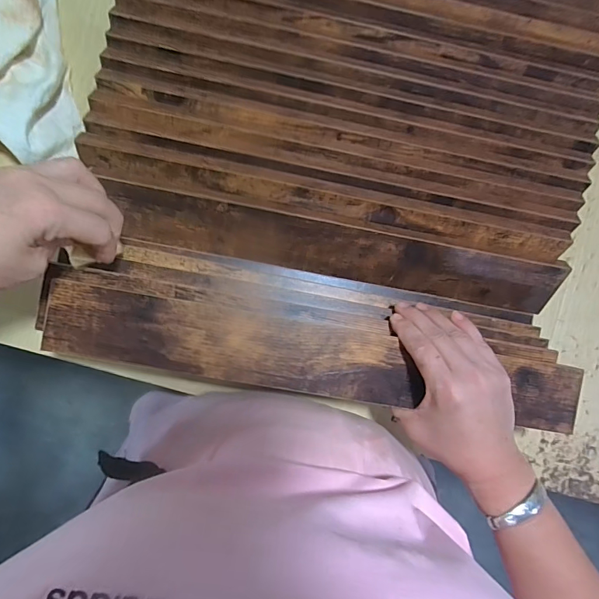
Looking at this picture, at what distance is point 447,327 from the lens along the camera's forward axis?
13.60 inches

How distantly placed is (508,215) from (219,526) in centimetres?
36.1

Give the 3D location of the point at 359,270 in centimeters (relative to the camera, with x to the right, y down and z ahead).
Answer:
(6.0, -2.9, 40.3)

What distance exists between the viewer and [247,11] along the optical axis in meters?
0.36

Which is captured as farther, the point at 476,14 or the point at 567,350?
the point at 567,350

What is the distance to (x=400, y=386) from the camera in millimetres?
347

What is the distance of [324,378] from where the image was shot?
1.122 feet

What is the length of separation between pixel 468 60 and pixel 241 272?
0.29 meters

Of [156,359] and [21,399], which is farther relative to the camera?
[21,399]

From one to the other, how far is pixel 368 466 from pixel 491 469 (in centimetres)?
9.6

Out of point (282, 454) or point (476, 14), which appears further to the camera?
point (476, 14)

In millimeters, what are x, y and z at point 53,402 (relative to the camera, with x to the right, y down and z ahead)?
(-818, 343, 1328)

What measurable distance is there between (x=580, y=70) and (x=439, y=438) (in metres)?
0.37

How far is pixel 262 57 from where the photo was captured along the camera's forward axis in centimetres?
36.2

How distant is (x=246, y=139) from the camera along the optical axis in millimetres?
362

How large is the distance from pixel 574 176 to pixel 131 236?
0.43 meters

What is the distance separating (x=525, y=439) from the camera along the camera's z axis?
439 mm

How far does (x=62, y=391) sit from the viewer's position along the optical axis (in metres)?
1.32

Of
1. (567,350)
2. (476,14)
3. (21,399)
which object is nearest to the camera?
(476,14)

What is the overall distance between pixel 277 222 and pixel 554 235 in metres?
0.26

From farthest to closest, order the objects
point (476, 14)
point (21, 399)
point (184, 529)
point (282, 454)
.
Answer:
point (21, 399)
point (476, 14)
point (282, 454)
point (184, 529)

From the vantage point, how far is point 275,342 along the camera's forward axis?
0.34m

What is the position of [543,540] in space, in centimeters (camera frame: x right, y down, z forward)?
(17.8, 17.6, 29.2)
